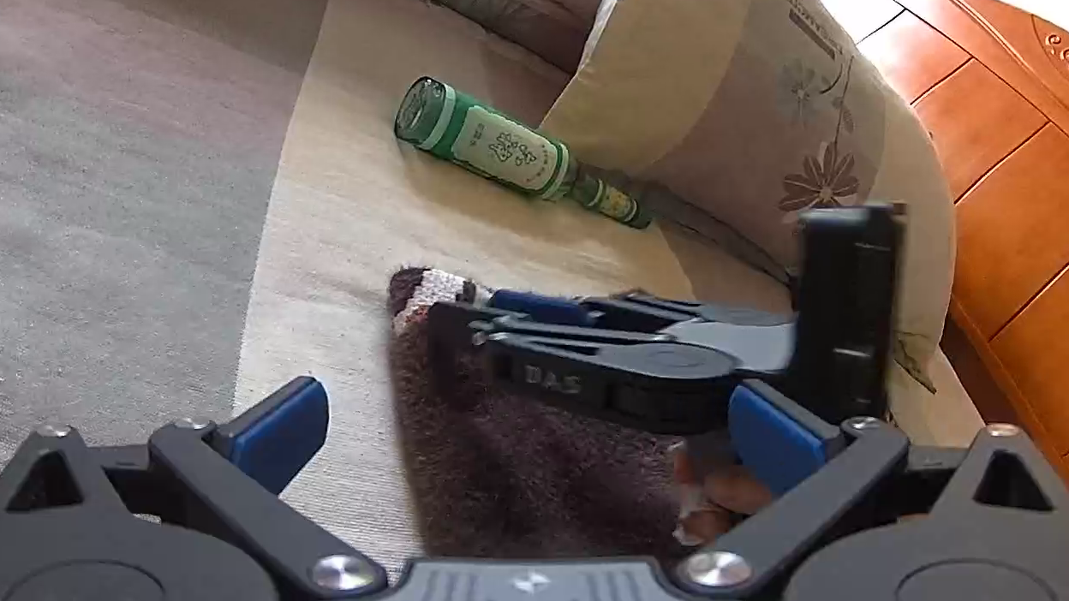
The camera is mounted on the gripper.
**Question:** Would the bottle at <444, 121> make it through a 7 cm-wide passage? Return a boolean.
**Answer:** true

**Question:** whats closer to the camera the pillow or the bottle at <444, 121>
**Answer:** the bottle

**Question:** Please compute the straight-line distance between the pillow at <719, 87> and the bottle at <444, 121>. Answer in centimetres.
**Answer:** 26.1 cm

